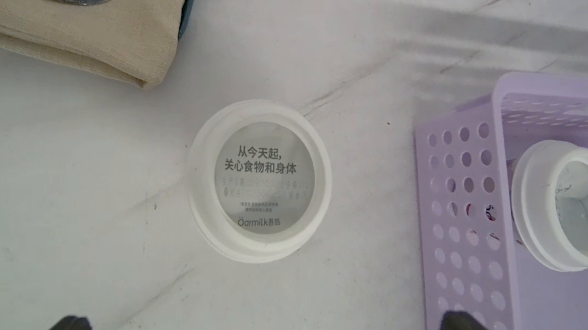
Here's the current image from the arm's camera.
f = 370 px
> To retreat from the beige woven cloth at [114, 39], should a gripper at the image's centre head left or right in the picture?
right
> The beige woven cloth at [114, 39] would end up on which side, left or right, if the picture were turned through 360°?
left
